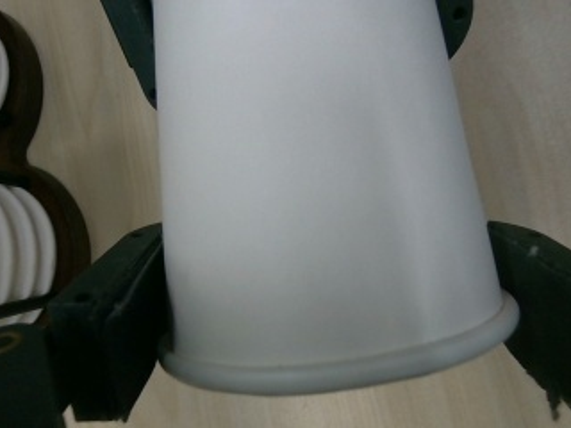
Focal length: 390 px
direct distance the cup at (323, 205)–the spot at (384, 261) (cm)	1.3
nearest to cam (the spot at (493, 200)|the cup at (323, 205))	cup at (323, 205)
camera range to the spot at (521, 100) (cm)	15.9
